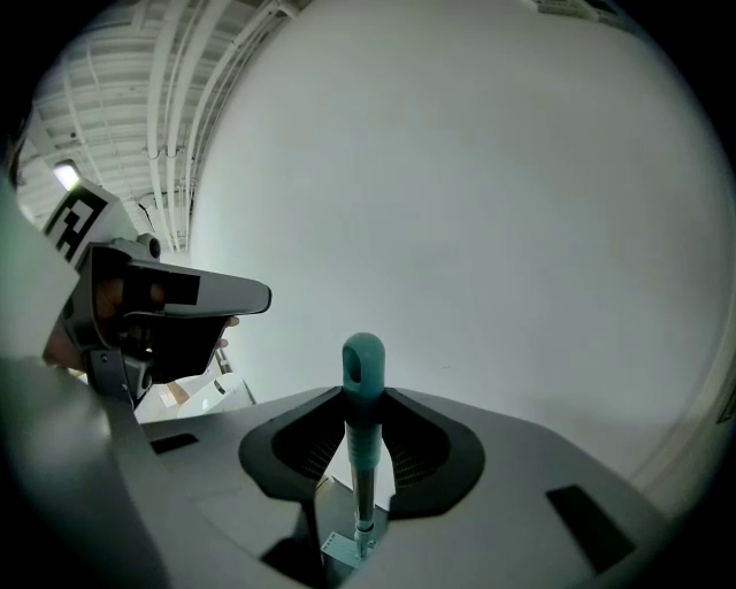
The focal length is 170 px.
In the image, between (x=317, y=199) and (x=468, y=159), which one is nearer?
(x=468, y=159)

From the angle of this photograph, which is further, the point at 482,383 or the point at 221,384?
the point at 221,384

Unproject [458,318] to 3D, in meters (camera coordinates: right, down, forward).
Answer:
(0.111, 0.026, 0.198)

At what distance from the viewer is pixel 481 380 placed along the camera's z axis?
0.193m

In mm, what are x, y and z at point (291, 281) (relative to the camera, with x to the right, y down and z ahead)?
(-177, -37, 387)

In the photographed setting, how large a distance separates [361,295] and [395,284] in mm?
62

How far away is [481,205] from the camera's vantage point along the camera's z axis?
0.155 m

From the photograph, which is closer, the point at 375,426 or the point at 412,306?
the point at 375,426

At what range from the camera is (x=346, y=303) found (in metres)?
0.299

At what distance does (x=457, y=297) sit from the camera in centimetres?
19.4

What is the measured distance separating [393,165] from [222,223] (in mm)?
933

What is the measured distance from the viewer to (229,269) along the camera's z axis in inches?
28.55

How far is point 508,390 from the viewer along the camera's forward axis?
6.79 inches

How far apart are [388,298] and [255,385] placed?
1.242 metres

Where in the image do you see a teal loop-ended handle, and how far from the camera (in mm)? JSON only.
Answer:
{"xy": [365, 381], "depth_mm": 92}

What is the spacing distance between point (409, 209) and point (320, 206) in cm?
17.0

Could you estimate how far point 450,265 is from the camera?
0.190 m

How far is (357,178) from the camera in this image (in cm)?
23.1
